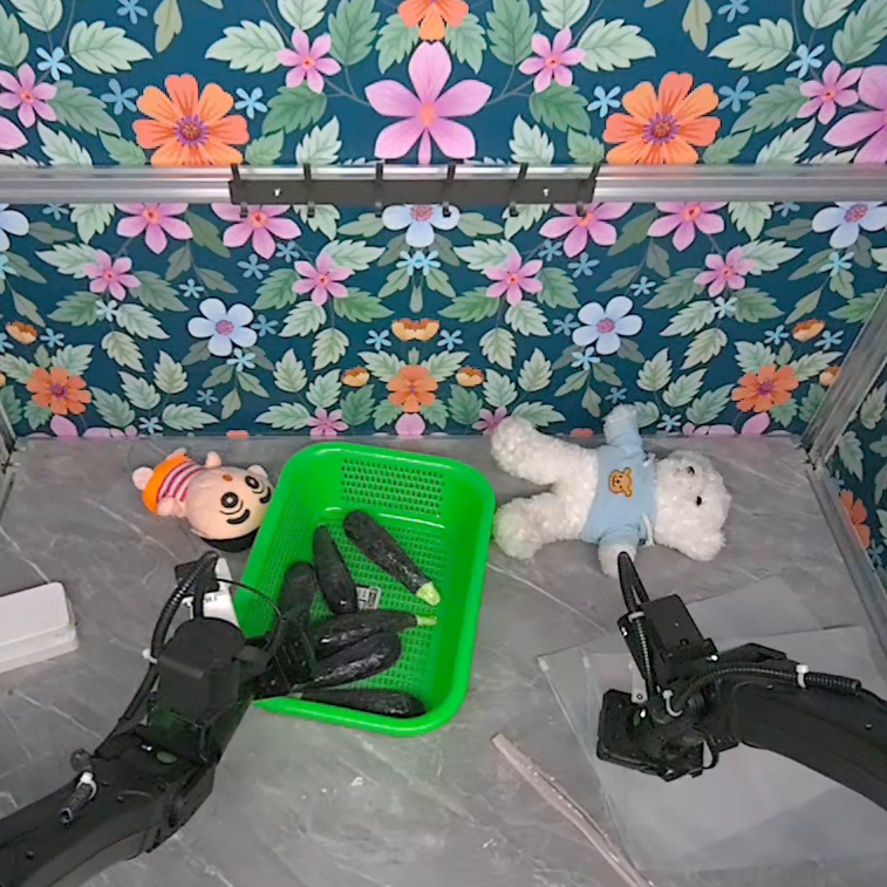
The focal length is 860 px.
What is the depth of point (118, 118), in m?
0.905
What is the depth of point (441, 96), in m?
0.889
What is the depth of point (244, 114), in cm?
90.3
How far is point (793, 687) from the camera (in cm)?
61.5
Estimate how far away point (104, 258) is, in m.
1.036
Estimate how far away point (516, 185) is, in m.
0.933
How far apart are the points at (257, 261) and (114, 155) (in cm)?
19.6
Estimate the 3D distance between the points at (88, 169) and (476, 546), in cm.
59.9
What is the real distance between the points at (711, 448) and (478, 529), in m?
0.440
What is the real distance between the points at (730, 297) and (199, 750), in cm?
86.0
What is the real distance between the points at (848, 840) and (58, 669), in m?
0.873
